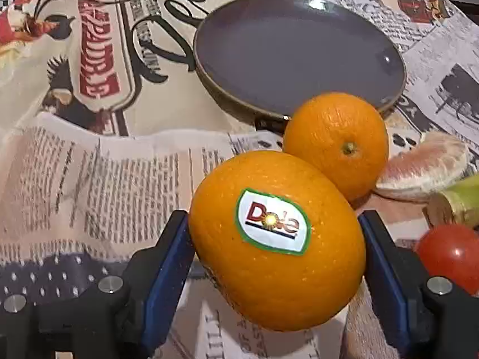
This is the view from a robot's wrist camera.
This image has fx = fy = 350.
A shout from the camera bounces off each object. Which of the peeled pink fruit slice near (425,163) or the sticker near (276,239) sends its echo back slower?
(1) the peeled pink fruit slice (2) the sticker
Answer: 1
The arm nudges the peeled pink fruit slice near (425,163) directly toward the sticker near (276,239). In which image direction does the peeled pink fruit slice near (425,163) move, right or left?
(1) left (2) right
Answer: 1
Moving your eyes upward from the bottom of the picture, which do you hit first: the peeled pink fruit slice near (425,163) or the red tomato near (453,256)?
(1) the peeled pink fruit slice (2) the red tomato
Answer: 2
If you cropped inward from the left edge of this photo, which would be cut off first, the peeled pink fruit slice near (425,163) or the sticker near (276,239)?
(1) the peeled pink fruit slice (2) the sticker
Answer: 2
